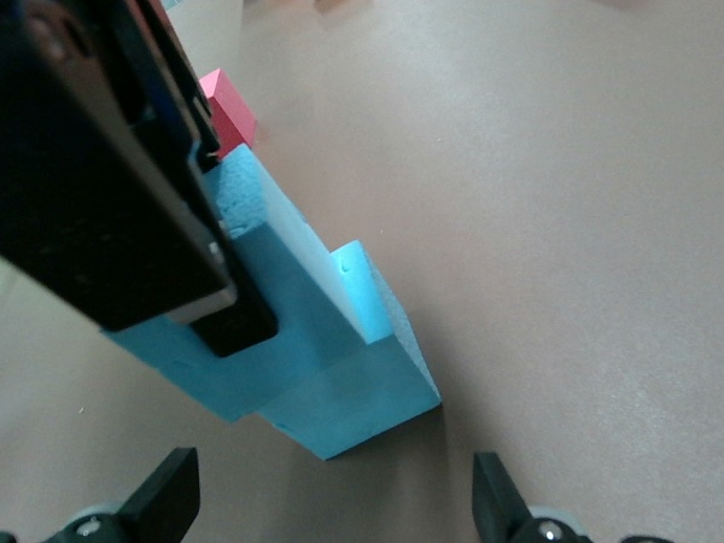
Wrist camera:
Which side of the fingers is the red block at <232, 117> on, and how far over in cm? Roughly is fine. left by 11
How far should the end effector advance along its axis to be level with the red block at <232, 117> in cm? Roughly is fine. 29
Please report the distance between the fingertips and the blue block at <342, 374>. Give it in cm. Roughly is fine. 3
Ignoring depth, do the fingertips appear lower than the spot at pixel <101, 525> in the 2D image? no
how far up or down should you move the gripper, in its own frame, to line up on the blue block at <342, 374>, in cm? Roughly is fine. up by 3
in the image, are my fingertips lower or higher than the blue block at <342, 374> lower
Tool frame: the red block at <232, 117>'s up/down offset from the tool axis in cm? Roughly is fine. up by 19
